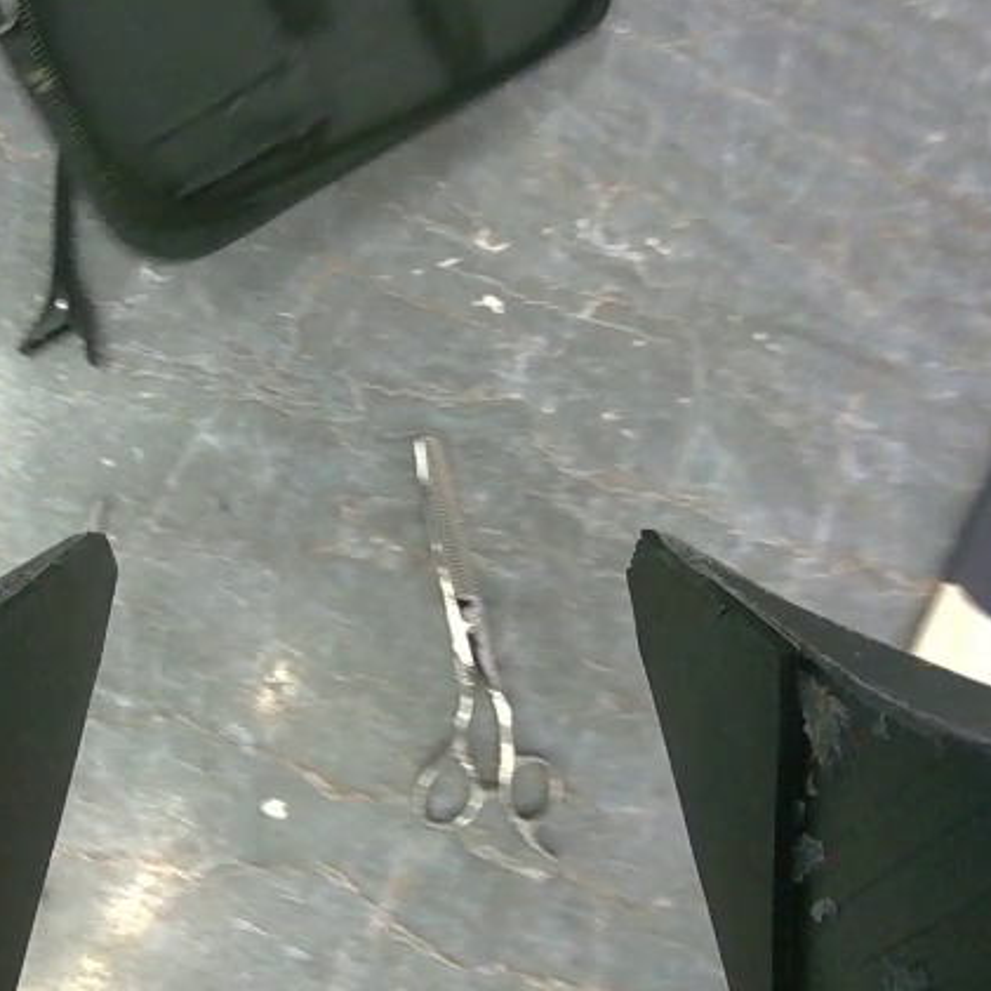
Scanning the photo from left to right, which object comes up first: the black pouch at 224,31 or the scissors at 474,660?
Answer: the black pouch
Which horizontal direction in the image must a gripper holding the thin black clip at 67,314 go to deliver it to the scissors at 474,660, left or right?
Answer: right
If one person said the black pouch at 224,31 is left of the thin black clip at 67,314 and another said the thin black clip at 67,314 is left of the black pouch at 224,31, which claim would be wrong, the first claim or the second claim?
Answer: the first claim
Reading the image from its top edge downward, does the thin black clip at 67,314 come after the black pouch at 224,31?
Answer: yes
